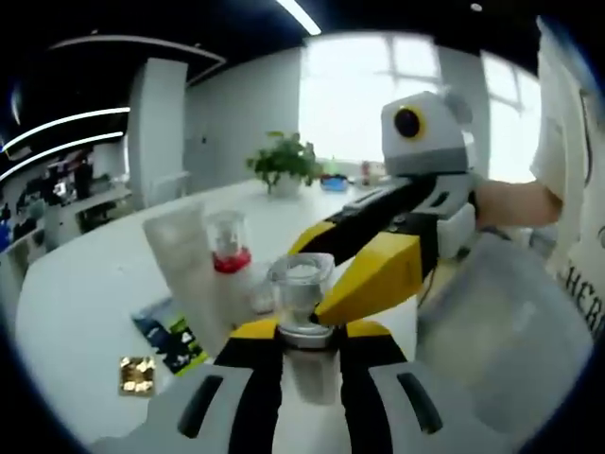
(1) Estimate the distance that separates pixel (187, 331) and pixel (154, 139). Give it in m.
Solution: 2.89 m.
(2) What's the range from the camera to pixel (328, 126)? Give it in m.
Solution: 2.25 m.
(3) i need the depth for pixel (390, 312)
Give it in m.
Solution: 0.28 m.
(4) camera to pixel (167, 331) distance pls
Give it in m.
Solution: 0.21 m.
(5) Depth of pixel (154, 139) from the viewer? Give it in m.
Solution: 1.96 m.
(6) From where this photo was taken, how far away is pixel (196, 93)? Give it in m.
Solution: 2.71 m.
